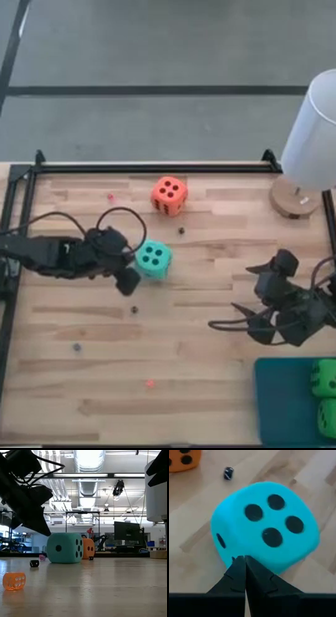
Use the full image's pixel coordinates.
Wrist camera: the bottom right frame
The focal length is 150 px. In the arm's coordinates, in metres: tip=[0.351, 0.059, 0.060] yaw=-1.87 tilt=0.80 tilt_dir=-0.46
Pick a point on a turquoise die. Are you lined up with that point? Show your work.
Turquoise die: at (265, 526)
Where the gripper would land, going straight down: (229, 578)
Gap right in the picture ≈ 0.016 m
Gap up in the picture ≈ 0.028 m
Picture right, in the arm's axes = (cos(yaw), sin(yaw)) = (cos(-1.87), sin(-1.87)) = (-0.295, -0.956)
Picture up, in the arm's axes = (-sin(yaw), cos(yaw)) = (0.956, -0.295)
Move = gap right · picture right + gap up · picture up = 0.016 · (-0.295, -0.956) + 0.028 · (0.956, -0.295) = (0.022, -0.024) m
Target = tip + move = (0.351, 0.059) + (0.022, -0.024) = (0.373, 0.035) m
Distance to move = √(0.022² + (-0.024)²) = 0.033 m
Lined up (within 0.02 m)? 0.033 ≥ 0.02, so no
